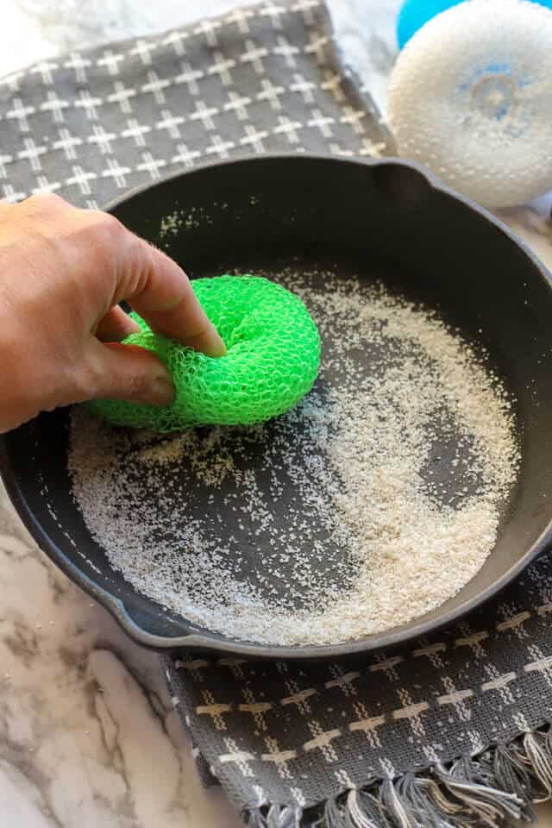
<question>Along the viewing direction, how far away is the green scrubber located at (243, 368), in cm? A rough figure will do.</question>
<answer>57 centimeters</answer>
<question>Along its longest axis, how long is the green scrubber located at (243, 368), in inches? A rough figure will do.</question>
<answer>4 inches</answer>
